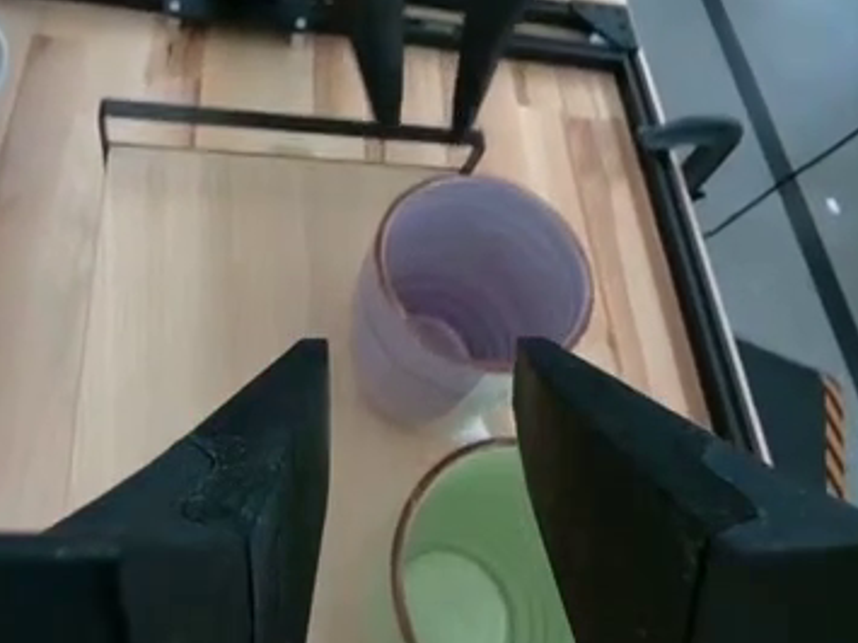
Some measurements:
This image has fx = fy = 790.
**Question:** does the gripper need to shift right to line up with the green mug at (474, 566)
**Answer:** Yes.

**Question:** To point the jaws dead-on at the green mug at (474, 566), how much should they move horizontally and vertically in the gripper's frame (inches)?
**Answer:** right 1.5, then down 7.4

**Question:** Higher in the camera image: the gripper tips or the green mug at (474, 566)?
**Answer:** The gripper tips.

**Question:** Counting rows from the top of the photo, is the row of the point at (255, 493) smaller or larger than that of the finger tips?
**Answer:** Larger.

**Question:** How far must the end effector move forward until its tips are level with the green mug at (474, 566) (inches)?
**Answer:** 6.4

